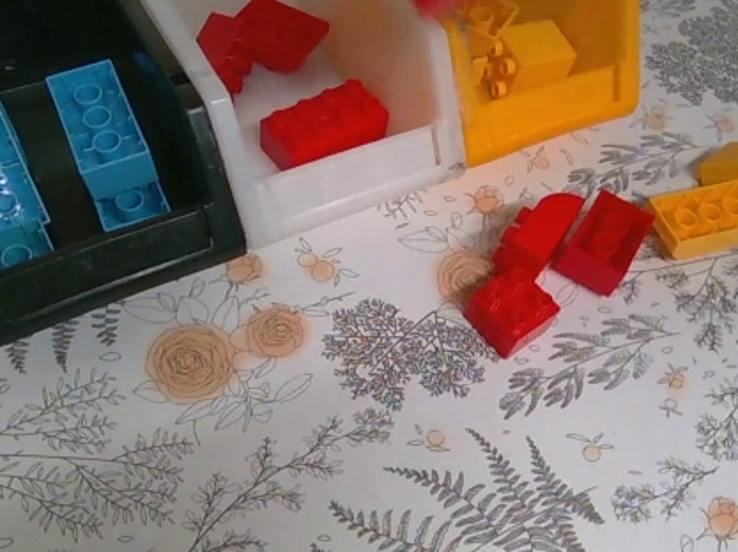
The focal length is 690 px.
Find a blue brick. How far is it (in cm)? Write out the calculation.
Location: (99, 126)
Endpoints: (69, 145), (136, 120)
Apparent size = √((136 - 69)² + (145 - 120)²) = 72 px
Actual size ≈ 3.2 cm
Distance from the camera = focal length · actual size / apparent size = 690 · 3.2 / 72 = 30.7 cm
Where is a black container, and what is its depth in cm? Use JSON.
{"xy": [41, 13], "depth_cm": 34.9}
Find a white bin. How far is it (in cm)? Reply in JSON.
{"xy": [379, 43], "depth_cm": 35.5}
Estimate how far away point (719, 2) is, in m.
0.493
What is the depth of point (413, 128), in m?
0.361
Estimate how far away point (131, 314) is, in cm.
32.4
